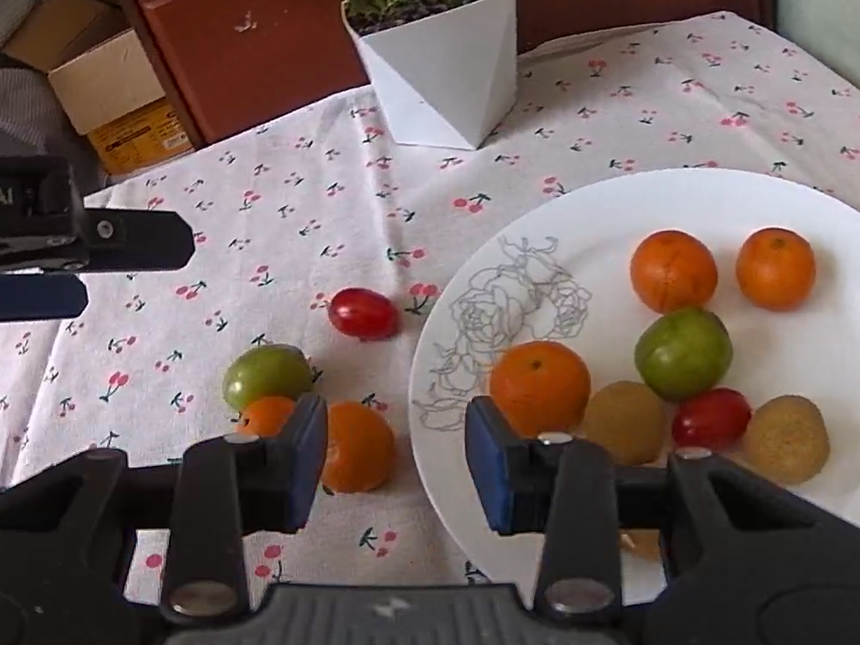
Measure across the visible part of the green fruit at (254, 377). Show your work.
True size ≈ 3.5 cm
Opposite edges: (222, 385), (309, 364)
Size in the image = sqrt((309 - 222)^2 + (385 - 364)^2) = 89 px
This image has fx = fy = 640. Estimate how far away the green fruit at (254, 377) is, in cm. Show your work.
Distance = focal length * true size / size in the image = 640 * 3.5 / 89 = 25.2 cm
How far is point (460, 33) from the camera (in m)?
0.309
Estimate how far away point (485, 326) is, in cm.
23.9
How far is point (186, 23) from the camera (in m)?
0.379
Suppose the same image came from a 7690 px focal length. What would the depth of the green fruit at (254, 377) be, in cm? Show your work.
Distance = focal length * true size / size in the image = 7690 * 3.5 / 89 = 302.4 cm
